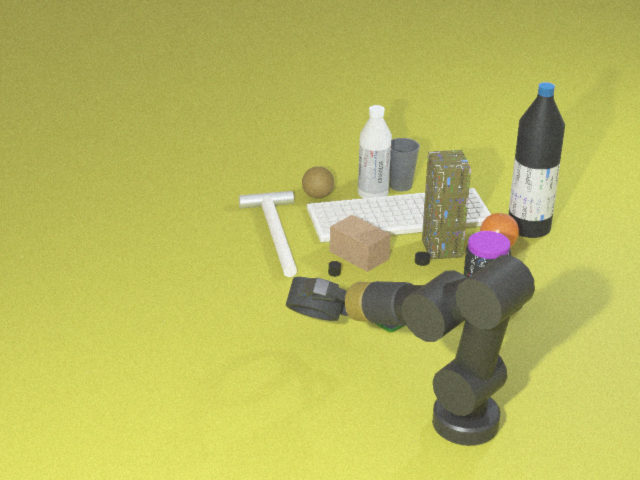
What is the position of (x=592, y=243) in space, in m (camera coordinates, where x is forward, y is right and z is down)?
(2.474, 0.538, 0.007)

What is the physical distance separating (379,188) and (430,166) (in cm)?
25.1

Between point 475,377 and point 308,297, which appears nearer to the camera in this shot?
point 475,377

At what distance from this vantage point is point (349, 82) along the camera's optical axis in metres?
3.081

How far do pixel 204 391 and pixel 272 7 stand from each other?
1.676 metres

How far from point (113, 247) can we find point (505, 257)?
0.889 m

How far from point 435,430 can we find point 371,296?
0.774ft

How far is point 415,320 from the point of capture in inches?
74.77

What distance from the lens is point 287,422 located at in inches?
78.95

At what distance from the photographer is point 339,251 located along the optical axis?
2410 millimetres

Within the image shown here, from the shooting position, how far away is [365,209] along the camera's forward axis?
253.6cm

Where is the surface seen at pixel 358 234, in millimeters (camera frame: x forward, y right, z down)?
(2376, 73, -10)

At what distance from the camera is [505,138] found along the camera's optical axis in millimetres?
2845

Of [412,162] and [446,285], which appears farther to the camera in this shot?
[412,162]

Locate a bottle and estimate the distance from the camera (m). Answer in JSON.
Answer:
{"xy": [537, 165], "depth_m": 2.401}

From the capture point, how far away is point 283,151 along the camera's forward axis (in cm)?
277.4

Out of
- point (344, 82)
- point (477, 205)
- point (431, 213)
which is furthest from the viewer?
point (344, 82)

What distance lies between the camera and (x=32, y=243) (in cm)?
243.9
